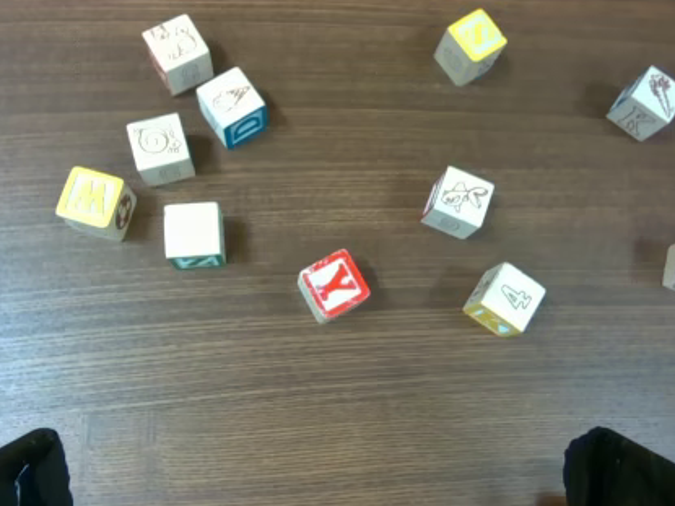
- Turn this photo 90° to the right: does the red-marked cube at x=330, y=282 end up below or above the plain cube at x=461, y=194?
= above
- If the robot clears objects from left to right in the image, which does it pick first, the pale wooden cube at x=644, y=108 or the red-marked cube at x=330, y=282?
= the red-marked cube
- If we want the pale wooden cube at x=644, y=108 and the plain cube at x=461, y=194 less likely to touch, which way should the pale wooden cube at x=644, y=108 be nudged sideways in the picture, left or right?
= right
